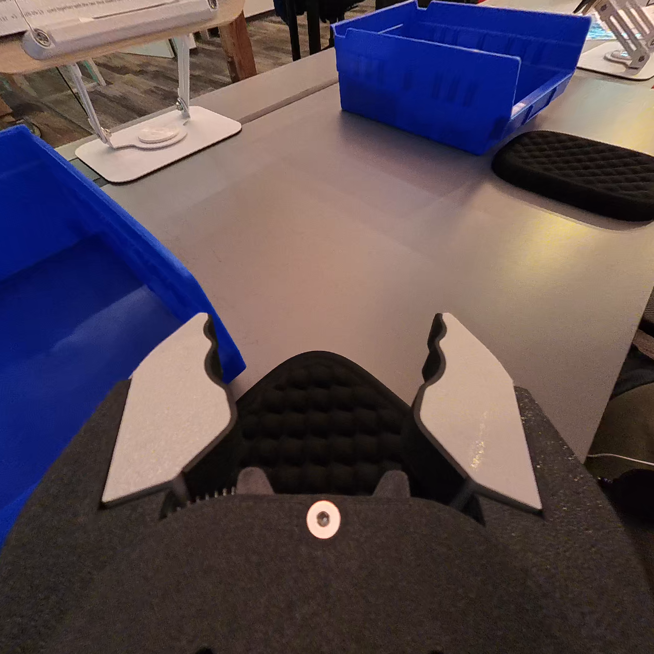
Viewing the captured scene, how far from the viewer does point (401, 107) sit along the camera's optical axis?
409 millimetres

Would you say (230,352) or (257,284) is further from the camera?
(257,284)

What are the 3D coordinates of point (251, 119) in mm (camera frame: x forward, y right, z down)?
(490, -135, -370)

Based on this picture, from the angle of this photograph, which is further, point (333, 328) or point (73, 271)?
point (73, 271)

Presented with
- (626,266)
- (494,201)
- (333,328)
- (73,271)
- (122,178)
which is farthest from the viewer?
(122,178)

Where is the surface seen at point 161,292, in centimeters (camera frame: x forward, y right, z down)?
(22.3, -13.4, -2.8)

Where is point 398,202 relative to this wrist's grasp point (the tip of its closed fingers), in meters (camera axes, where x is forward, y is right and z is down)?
(0.187, 0.087, -0.141)

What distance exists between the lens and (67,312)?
255 millimetres

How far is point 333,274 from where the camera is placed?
270 millimetres

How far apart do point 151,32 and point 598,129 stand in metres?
0.610

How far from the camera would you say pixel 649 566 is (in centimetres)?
17.1

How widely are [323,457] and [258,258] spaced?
0.672 ft

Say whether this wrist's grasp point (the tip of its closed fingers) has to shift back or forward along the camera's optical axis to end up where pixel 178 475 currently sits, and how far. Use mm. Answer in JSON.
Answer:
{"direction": "back", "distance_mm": 85}

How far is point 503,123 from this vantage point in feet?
1.095

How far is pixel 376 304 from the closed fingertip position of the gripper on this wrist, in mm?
115

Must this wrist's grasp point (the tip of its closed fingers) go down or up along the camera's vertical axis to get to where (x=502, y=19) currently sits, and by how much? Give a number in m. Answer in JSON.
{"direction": "up", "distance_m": 0.458}

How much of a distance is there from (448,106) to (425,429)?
45.3 centimetres

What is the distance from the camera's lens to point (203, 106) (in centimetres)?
51.9

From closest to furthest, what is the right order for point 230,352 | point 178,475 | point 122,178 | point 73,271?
point 178,475 → point 230,352 → point 73,271 → point 122,178

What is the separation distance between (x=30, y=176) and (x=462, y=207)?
44.2 centimetres

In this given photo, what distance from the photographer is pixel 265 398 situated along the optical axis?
0.186m

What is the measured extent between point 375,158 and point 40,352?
434 mm

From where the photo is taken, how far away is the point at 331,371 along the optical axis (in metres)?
0.195

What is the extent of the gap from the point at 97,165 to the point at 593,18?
1.349 metres

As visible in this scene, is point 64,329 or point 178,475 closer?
point 178,475

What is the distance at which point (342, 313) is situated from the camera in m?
0.244

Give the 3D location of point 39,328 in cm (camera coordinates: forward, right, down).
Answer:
(24.6, -25.7, 0.2)
